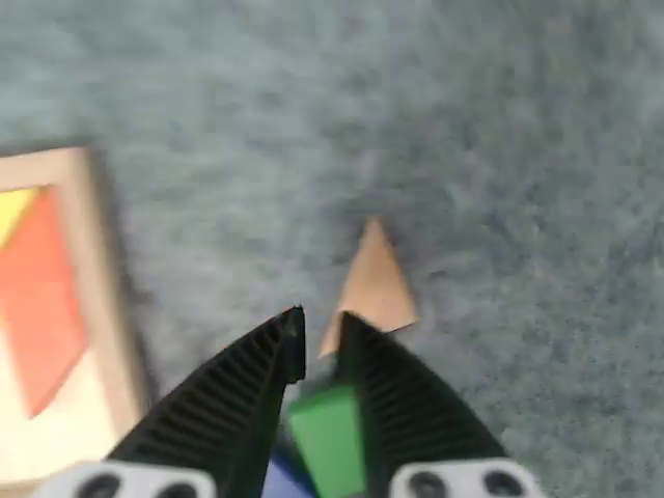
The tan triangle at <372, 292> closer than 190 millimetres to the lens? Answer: yep
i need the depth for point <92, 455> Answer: roughly 164 millimetres
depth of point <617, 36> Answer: roughly 133 millimetres
